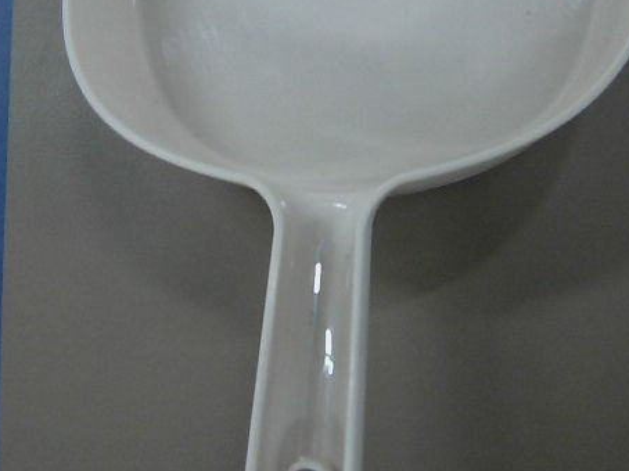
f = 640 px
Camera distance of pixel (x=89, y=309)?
28.0 cm
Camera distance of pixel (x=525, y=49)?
25.9 cm
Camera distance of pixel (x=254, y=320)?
26.7 cm
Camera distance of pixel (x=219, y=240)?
27.3 cm
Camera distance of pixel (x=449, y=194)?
25.8 cm
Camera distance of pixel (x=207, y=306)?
27.1 cm
